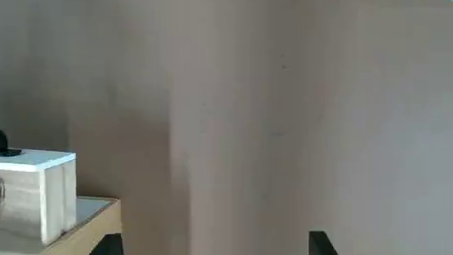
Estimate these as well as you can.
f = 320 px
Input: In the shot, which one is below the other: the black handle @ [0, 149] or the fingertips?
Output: the fingertips
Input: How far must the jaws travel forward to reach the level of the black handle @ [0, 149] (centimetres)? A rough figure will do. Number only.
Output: 28
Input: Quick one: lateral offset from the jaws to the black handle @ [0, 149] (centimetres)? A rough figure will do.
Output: 32 to the left
